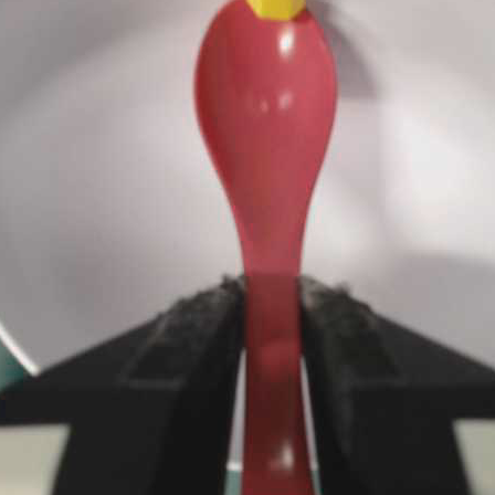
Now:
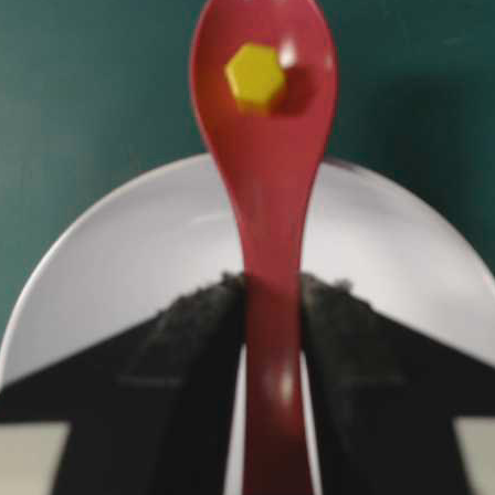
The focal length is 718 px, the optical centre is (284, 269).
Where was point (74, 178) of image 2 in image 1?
out of view
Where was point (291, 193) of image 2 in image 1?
moved
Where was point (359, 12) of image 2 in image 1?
out of view
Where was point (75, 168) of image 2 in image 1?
out of view
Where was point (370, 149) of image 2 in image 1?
out of view
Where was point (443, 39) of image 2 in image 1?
out of view
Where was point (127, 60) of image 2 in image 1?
out of view
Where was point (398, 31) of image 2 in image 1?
out of view
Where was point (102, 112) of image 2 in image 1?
out of view
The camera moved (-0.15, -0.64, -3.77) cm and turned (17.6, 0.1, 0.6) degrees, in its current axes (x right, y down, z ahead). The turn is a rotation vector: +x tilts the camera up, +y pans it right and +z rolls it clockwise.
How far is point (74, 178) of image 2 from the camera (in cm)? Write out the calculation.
Match in image 1: out of view, so can't triangulate
Estimated depth ≈ 28.0 cm
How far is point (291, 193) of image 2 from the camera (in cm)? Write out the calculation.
Match in image 1: it moved, so can't triangulate
Estimated depth ≈ 17.1 cm
